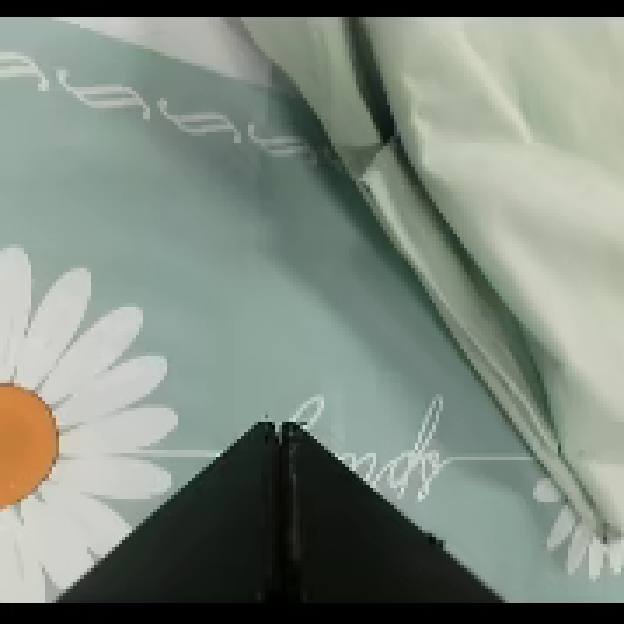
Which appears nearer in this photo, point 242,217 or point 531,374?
point 242,217

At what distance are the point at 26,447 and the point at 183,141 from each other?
0.367ft

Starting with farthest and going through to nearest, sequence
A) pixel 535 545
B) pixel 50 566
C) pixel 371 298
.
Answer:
pixel 535 545, pixel 371 298, pixel 50 566

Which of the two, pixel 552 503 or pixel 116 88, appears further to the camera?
pixel 552 503

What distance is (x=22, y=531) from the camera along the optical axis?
25.0 centimetres

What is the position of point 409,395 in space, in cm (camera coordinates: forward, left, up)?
(34.5, -4.0, -3.4)

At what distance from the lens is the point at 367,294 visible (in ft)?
1.086

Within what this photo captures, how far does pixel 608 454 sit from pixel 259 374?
0.659ft

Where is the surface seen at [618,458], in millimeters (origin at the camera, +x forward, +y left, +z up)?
(414, -150, -72)

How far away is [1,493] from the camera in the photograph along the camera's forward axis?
24.5 centimetres

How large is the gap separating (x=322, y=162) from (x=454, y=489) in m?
0.152

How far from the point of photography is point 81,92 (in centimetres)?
25.9

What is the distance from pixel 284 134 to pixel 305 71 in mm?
24

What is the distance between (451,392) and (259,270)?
4.34 inches

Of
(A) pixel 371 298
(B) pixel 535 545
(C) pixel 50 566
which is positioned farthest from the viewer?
(B) pixel 535 545

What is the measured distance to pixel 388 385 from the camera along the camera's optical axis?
1.109 feet

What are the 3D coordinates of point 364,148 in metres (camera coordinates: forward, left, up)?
(0.325, -0.020, 0.063)

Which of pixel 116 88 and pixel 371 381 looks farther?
pixel 371 381

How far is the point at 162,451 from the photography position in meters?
0.278

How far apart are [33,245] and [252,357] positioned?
0.286ft

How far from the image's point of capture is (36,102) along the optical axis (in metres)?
0.251

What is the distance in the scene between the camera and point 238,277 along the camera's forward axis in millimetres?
295

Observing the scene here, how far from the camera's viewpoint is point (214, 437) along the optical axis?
0.290 metres
